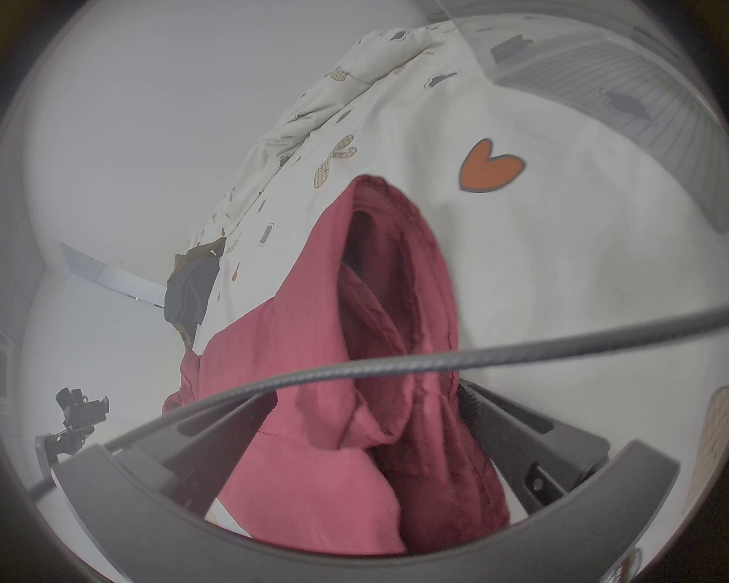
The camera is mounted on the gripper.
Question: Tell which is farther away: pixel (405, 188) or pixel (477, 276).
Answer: Pixel (405, 188) is the more distant one.

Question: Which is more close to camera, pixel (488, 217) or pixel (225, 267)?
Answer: Pixel (488, 217) is closest.

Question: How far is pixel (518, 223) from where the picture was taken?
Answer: Somewhere near 2.6 in.

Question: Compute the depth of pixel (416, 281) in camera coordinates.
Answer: Looks like 3.2 in.

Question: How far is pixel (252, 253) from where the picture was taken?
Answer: Estimated at 12.8 in.

